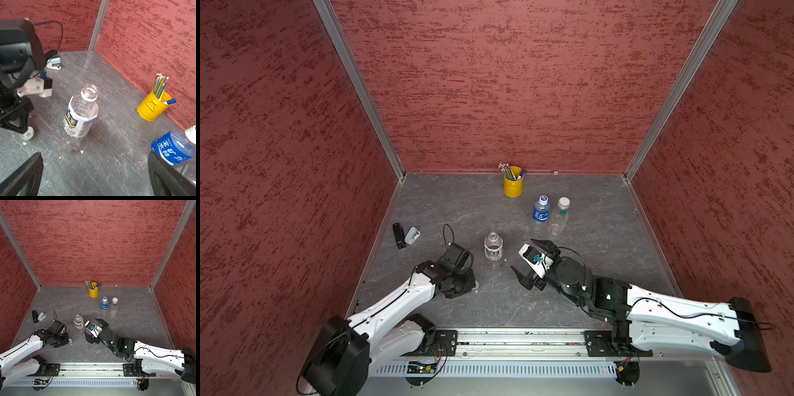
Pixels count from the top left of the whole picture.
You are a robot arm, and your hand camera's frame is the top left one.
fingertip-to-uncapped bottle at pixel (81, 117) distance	114 millimetres
